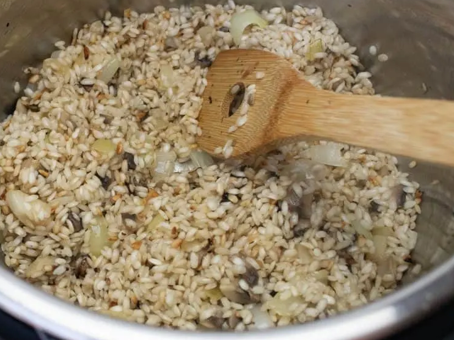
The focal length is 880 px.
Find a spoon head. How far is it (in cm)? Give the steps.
Pixel: (244, 102)
Endpoints: (220, 155), (266, 50)
Apparent size = √((266 - 220)² + (155 - 50)²) = 115 px
Physical size ≈ 5.1 cm
Distance from the camera = focal length × physical size / apparent size = 880 × 5.1 / 115 = 39.0 cm
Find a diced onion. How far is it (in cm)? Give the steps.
Pixel: (28, 209)
Endpoints: (6, 195), (46, 220)
Apparent size = √((46 - 6)² + (220 - 195)²) = 47 px
Physical size ≈ 2.1 cm
Distance from the camera = focal length × physical size / apparent size = 880 × 2.1 / 47 = 39.3 cm
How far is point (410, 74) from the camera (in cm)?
40.8
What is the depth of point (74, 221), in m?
0.381
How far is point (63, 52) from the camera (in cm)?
42.4
